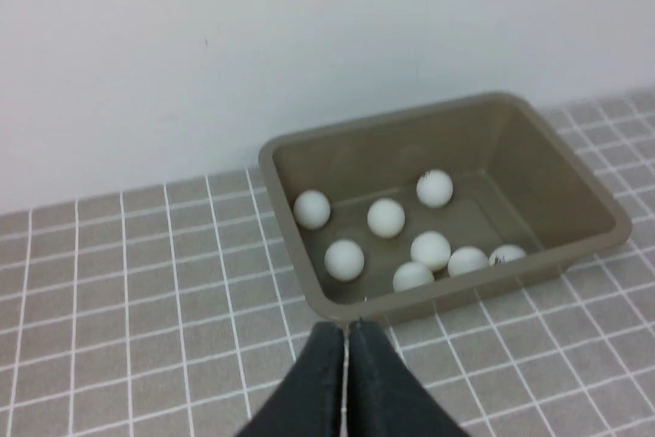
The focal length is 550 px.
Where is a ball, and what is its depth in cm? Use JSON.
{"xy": [429, 250], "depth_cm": 53.1}
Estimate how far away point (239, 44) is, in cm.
53.3
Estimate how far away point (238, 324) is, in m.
0.513
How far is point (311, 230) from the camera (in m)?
0.586
